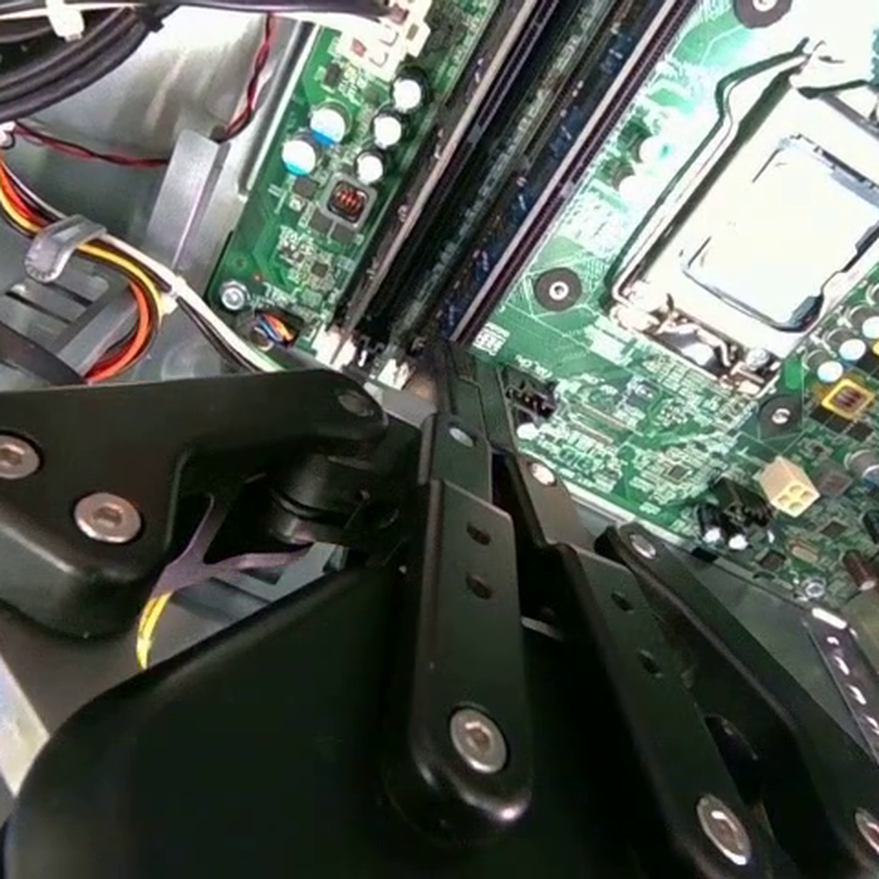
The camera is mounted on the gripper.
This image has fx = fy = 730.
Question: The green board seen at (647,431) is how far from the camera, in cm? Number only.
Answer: 21.0

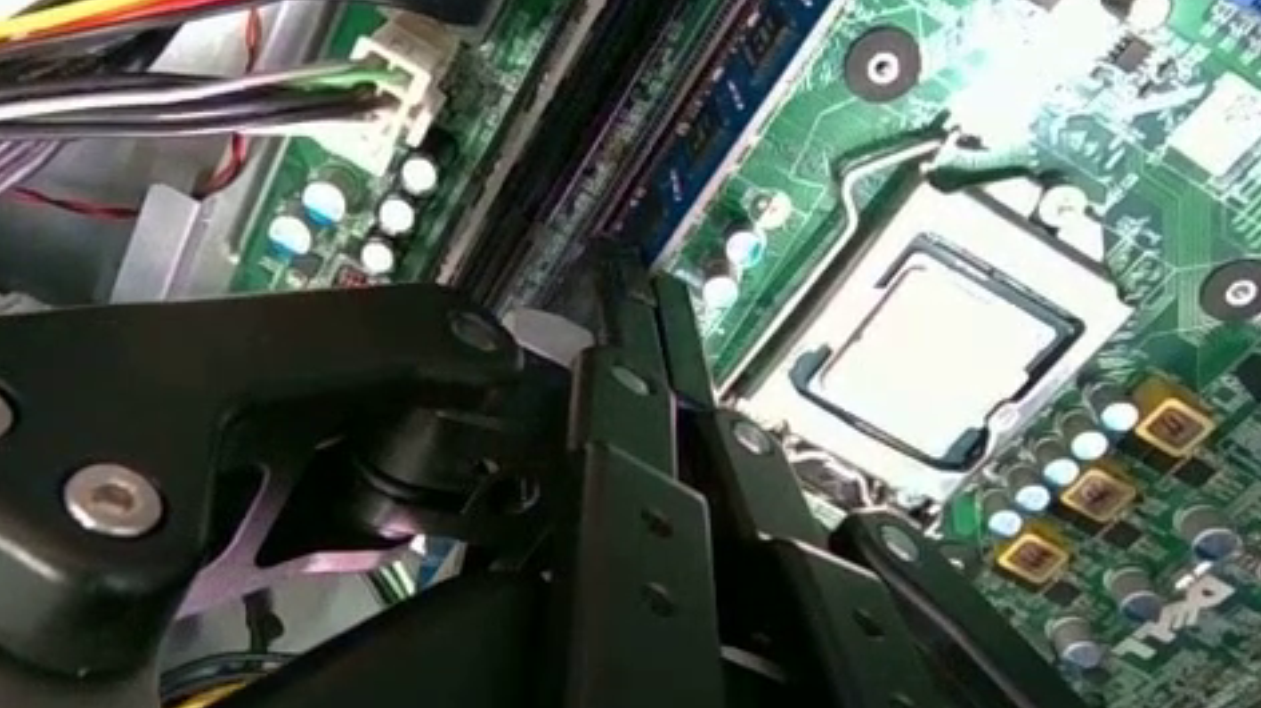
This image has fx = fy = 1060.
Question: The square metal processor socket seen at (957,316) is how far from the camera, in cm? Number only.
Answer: 18.5

